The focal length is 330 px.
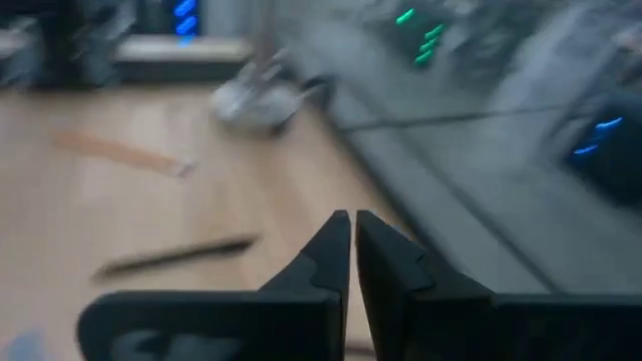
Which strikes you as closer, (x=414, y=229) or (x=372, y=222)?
(x=372, y=222)

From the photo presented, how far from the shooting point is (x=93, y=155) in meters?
0.387

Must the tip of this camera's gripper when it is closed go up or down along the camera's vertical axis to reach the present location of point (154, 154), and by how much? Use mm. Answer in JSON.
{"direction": "up", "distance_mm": 49}

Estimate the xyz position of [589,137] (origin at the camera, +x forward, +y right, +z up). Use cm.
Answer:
(221.0, 184.4, 28.3)

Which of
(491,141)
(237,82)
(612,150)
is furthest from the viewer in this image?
(491,141)

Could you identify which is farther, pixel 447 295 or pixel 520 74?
pixel 520 74

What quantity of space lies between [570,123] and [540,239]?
3.907 ft

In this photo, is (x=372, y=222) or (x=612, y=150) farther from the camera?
(x=612, y=150)

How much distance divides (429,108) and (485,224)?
122.9 centimetres

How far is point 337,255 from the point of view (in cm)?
7.4

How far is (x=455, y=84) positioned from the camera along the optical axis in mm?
3193

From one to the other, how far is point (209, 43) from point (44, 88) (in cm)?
29.8

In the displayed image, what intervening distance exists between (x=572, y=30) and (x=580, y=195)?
138.9 centimetres

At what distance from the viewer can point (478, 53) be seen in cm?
304.9

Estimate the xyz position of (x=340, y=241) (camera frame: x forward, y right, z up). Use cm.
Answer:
(8.1, 0.5, -1.5)

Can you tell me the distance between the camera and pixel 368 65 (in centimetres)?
322.2

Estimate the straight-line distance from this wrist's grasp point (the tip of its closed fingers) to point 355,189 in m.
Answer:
0.332

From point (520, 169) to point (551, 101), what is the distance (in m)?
0.989

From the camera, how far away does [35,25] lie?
0.429m

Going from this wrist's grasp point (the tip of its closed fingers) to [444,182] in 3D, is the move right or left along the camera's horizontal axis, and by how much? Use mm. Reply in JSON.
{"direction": "right", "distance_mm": 755}

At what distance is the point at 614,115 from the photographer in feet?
6.856

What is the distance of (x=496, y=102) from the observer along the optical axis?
3.058 meters

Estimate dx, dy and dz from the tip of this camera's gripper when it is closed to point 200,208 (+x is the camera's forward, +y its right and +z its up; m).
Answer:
(0.253, -0.144, -0.014)

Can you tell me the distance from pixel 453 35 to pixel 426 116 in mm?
1020

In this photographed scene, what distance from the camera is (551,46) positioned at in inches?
107.39

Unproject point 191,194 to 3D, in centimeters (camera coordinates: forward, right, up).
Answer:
(37.5, -14.9, -1.7)

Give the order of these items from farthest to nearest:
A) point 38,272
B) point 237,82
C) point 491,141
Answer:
1. point 491,141
2. point 237,82
3. point 38,272
